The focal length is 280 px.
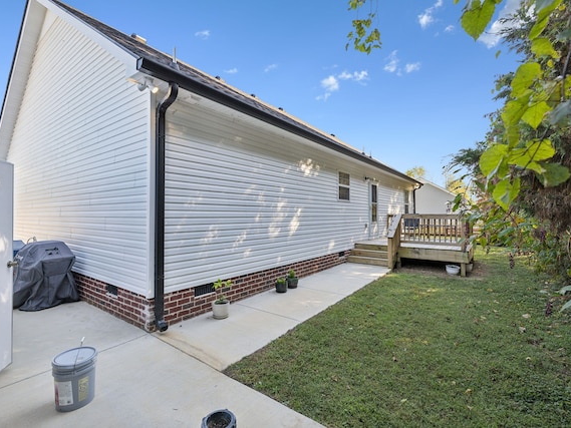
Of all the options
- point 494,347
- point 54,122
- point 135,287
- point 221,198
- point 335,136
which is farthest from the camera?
point 335,136

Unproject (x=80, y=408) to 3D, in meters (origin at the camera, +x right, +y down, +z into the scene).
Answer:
(-1.75, 1.66, 2.42)

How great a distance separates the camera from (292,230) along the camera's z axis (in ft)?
21.9

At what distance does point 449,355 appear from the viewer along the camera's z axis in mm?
3189

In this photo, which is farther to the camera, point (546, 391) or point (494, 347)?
point (494, 347)

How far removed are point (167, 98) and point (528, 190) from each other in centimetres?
410

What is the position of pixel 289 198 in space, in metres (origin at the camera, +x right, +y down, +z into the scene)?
(0.09, -0.35, 6.59)

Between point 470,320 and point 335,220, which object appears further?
point 335,220

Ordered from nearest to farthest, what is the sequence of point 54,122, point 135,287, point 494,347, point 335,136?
point 494,347 < point 135,287 < point 54,122 < point 335,136

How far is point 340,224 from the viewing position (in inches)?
337

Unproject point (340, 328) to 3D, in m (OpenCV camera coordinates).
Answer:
(0.77, 1.60, 3.97)

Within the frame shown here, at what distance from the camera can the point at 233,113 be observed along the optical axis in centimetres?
476

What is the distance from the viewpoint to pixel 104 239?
4.85m

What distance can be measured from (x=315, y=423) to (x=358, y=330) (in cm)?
183

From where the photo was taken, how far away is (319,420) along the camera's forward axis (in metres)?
2.26

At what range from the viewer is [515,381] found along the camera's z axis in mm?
2690

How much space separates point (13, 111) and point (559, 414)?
12.4 meters

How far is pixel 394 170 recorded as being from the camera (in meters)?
10.9

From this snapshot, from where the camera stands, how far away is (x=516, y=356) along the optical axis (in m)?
3.14

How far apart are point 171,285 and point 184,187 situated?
4.79ft

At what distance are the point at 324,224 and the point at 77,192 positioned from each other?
18.6ft

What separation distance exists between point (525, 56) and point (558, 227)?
16.9 ft

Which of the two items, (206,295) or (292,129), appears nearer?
(206,295)
